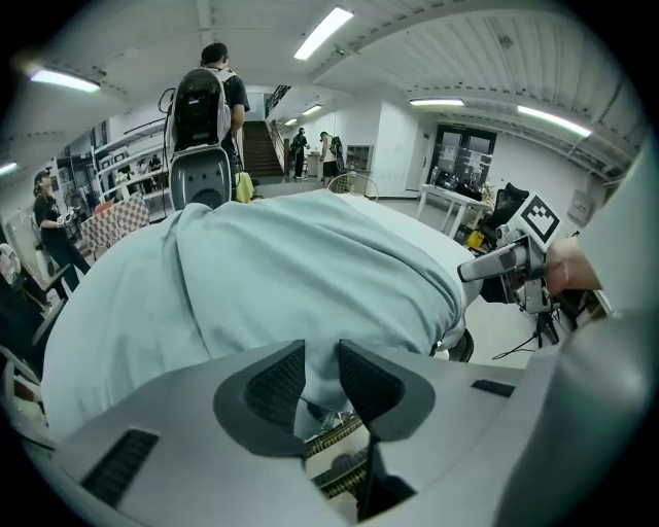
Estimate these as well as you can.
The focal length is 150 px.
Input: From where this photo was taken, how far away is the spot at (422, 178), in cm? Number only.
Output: 422.3
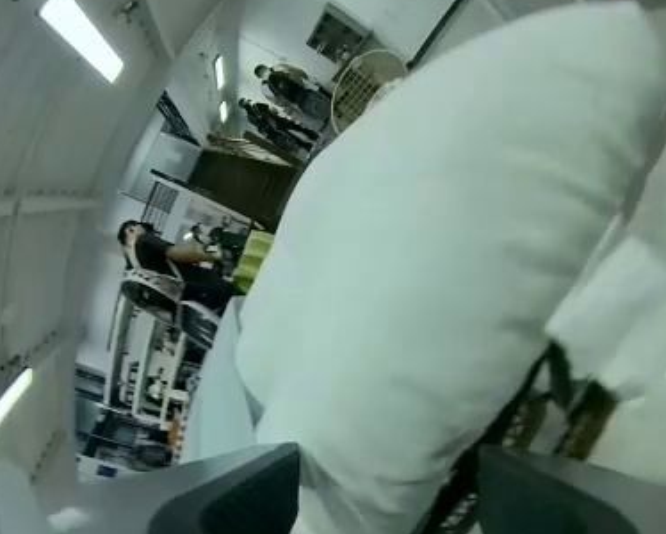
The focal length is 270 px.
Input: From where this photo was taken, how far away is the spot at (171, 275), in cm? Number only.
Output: 174.6
